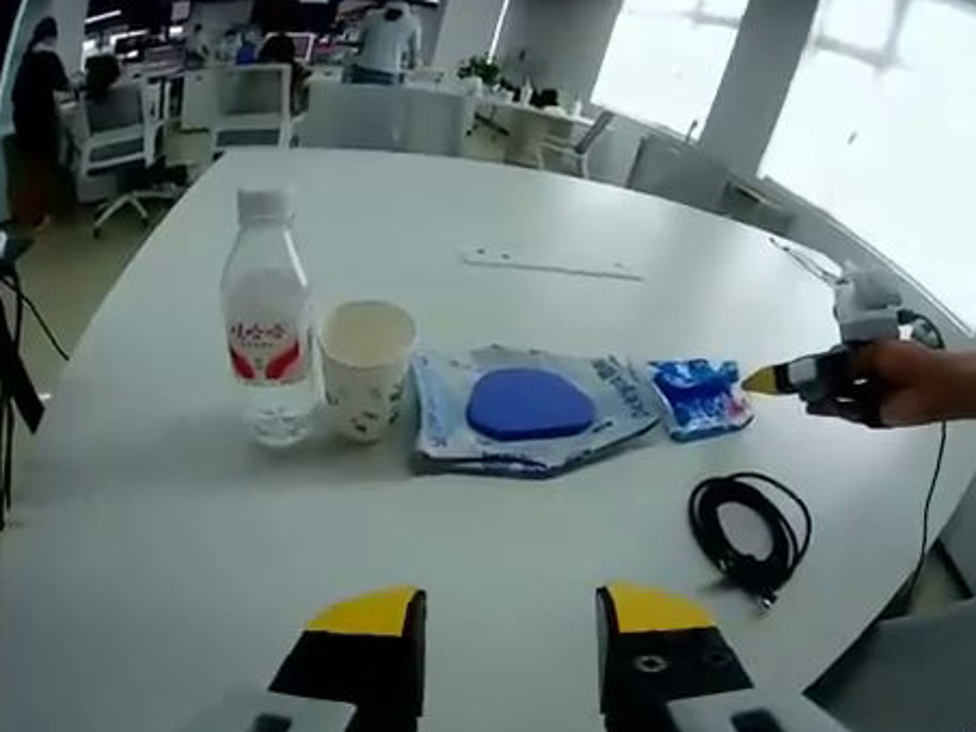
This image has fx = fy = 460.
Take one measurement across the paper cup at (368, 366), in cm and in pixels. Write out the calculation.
Real span ≈ 9.6 cm
Edge pixels: (368, 301), (368, 441)
Span in the image = 441 − 301 = 140 px
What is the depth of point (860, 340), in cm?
33.1
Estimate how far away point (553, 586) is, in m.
0.262
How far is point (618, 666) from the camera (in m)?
0.079
